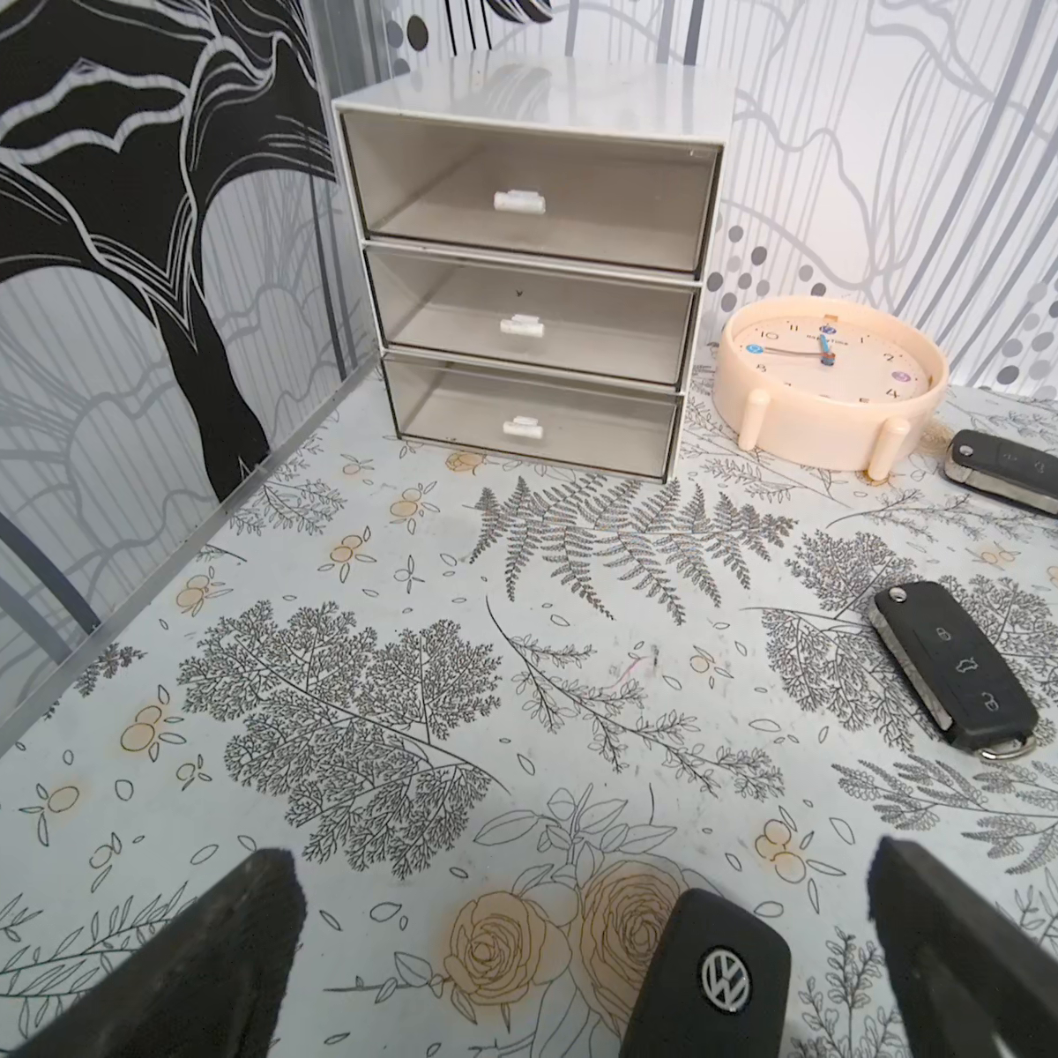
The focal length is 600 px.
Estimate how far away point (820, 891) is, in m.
0.18
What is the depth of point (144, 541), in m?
0.32
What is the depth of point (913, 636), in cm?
23.0
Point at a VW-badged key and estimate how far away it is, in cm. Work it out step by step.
Pixel: (712, 980)
Endpoints: (647, 968), (784, 1012)
Span in the image = √((784 - 647)² + (1012 - 968)²) = 144 px
Actual span ≈ 3.6 cm
Distance = focal length · actual span / span in the image = 600 · 3.6 / 144 = 15.0 cm
